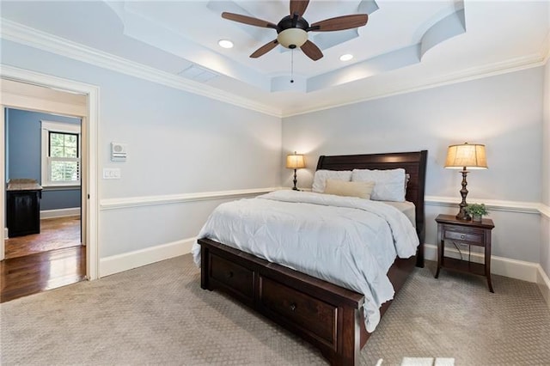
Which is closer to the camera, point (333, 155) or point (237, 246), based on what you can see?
point (237, 246)

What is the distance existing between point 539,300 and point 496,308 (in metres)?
0.51

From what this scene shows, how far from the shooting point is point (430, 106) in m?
3.30

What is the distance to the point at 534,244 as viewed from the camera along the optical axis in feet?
8.75

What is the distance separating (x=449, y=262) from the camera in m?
2.78

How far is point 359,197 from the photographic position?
3092 millimetres

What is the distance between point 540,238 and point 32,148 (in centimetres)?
910

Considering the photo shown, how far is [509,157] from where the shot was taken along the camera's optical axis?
2.79 meters

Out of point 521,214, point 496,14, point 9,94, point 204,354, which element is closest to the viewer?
point 204,354

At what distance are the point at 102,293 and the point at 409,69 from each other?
4255mm

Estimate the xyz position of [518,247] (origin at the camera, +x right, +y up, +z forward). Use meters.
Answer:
(2.77, -0.74, 2.75)

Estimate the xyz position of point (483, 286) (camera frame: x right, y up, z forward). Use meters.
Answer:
(2.22, -1.10, 2.57)

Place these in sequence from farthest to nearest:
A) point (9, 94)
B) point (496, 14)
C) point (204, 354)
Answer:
point (9, 94) > point (496, 14) > point (204, 354)

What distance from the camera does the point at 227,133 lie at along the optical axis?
4090mm

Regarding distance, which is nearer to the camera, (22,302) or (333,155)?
(22,302)

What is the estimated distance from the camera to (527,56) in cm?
262

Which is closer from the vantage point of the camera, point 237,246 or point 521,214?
point 237,246

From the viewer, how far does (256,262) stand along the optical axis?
6.48ft

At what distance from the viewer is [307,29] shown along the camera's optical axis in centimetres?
209

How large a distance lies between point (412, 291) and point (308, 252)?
151 centimetres

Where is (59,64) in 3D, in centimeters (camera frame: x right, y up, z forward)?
(-222, 122, 248)

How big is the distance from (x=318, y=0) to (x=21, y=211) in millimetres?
5840

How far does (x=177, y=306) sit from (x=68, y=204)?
20.2 ft
